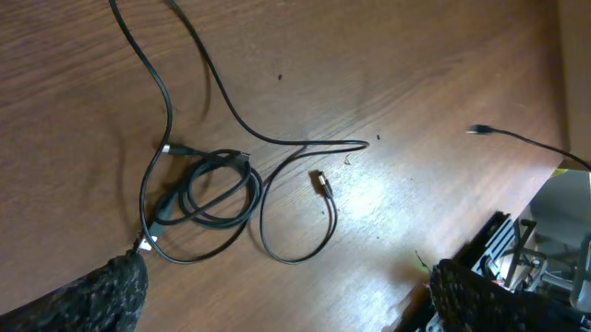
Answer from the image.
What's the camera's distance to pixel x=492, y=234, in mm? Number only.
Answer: 555
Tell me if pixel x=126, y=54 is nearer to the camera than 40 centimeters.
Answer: Yes.
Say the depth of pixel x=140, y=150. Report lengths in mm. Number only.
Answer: 257
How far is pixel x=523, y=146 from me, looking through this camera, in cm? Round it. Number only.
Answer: 62
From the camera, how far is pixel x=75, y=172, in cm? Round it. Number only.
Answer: 23
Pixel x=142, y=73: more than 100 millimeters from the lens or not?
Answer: Yes.
